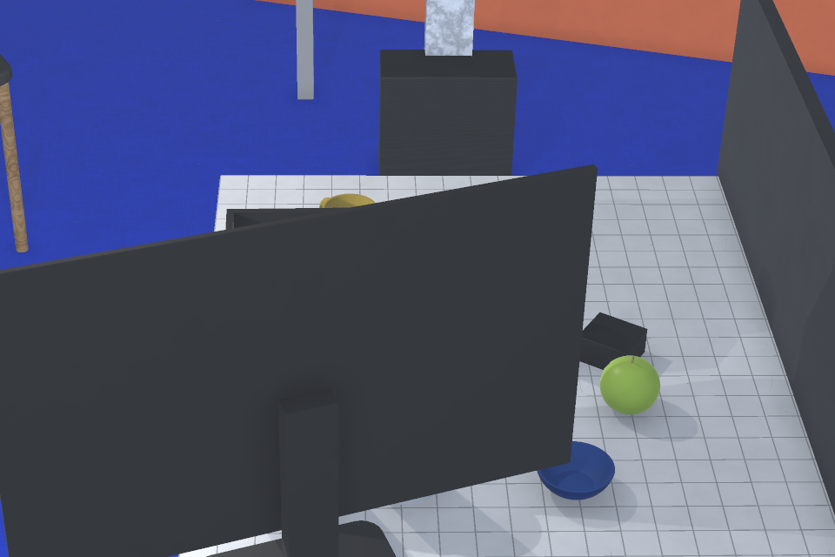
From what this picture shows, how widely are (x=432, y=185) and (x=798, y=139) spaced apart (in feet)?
2.061

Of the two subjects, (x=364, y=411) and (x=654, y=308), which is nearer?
(x=364, y=411)

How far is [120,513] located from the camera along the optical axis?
5.809 feet

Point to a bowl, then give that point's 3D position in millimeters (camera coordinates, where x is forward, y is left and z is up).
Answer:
(580,473), at (2103, -194, -232)

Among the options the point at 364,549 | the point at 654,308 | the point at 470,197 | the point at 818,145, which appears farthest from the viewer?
the point at 654,308

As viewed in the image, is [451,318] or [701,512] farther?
[701,512]

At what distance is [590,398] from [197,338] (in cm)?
69.7

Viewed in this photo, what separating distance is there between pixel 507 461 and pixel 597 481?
20.1cm

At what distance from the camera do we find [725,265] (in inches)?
97.98

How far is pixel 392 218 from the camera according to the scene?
1694mm

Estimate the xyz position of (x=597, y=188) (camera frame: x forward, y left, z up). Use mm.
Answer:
(2655, -270, 135)

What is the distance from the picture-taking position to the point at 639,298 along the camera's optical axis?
2.416 m

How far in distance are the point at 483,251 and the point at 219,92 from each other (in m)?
3.048

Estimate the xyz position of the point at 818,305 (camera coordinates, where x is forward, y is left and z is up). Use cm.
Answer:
(213.0, -48.2, -3.3)

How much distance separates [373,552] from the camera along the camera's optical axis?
1974 millimetres

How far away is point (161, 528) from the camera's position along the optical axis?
5.907 feet

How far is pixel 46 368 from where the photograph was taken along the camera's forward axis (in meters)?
1.644

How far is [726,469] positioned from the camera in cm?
212.2
